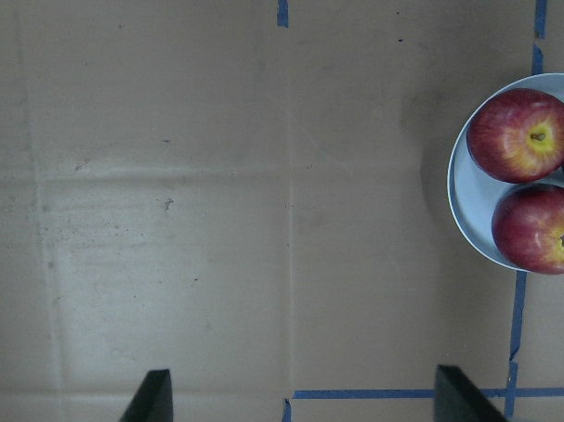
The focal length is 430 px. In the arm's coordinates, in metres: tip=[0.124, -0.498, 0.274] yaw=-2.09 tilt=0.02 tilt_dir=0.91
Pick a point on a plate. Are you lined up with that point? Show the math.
Plate: at (476, 194)
Going straight down, the gripper lands at: (287, 254)
Gap right in the picture ~ 0.177 m
Gap up in the picture ~ 0.057 m
Picture right, in the arm's axes = (cos(yaw), sin(yaw)) = (cos(-2.09), sin(-2.09)) = (-0.496, -0.868)
Picture up, in the arm's axes = (-sin(yaw), cos(yaw)) = (0.868, -0.496)
Move = gap right * picture right + gap up * picture up = 0.177 * (-0.496, -0.868) + 0.057 * (0.868, -0.496) = (-0.038, -0.182) m
Target = tip + move = (0.124, -0.498) + (-0.038, -0.182) = (0.086, -0.680) m
Distance to move = sqrt((-0.038)**2 + (-0.182)**2) = 0.186 m
Lined up (within 0.02 m)? 0.186 >= 0.02, so no
